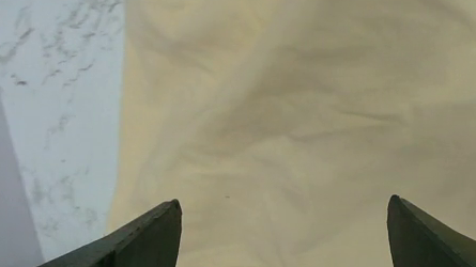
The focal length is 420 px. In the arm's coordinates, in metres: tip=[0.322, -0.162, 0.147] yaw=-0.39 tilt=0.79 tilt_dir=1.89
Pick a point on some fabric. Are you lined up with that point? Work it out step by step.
Fabric: pixel (335, 56)
Spot straight below the gripper: (404, 130)
Offset right in the picture ≈ -0.047 m
Offset up in the picture ≈ 0.042 m
Picture right, in the arm's axes = (cos(yaw), sin(yaw)) = (cos(-0.39), sin(-0.39)) = (0.925, -0.380)
Picture up, in the arm's axes = (-sin(yaw), cos(yaw)) = (0.380, 0.925)
Move = offset right · picture right + offset up · picture up = -0.047 · (0.925, -0.380) + 0.042 · (0.380, 0.925) = (-0.028, 0.057) m
Target = tip + move = (0.322, -0.162) + (-0.028, 0.057) = (0.294, -0.105) m
Length of the move = √((-0.028)² + 0.057²) = 0.064 m
Lined up (within 0.02 m)? 0.064 ≥ 0.02, so no
